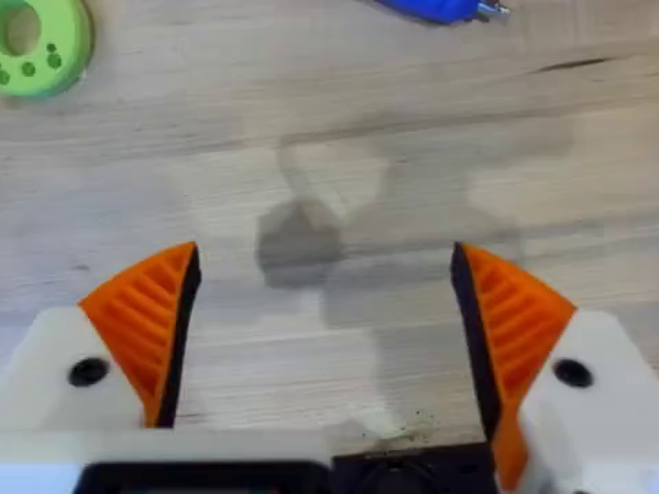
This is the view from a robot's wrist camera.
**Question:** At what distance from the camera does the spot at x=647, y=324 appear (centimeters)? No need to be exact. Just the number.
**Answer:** 38

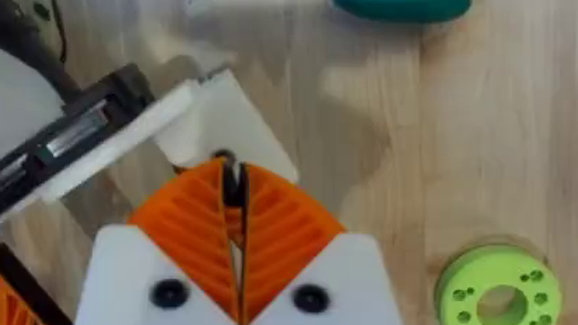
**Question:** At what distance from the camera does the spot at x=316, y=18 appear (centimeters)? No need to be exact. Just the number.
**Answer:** 36

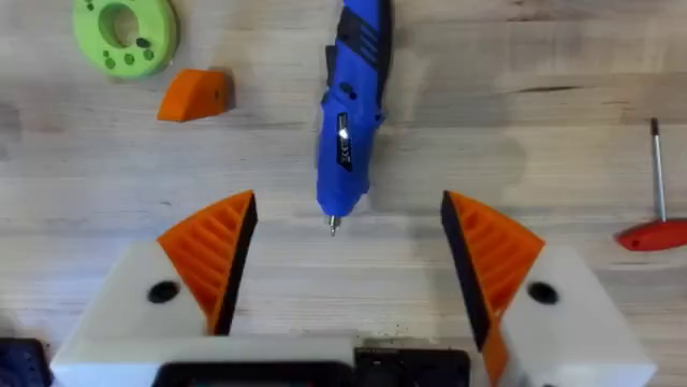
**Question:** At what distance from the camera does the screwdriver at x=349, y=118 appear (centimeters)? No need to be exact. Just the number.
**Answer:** 33

